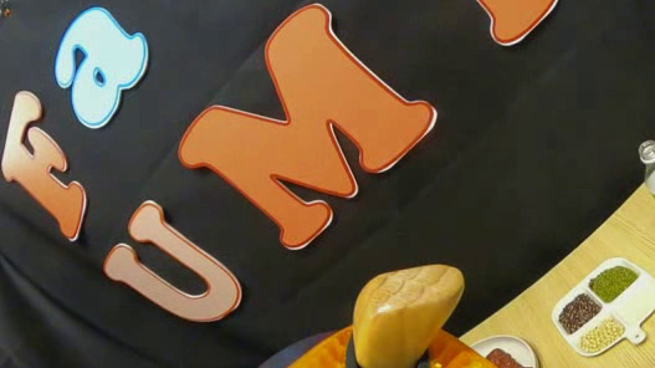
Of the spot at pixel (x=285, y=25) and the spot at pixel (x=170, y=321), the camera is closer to the spot at pixel (x=285, y=25).
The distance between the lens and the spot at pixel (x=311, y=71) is 60 cm.
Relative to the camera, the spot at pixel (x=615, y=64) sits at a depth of 54 cm.
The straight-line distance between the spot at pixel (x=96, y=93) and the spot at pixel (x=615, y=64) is 97 cm.
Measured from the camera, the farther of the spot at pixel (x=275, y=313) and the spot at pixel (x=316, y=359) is the spot at pixel (x=275, y=313).
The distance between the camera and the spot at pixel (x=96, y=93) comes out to 66 cm.
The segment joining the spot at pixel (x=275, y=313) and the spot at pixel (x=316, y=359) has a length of 74 cm.
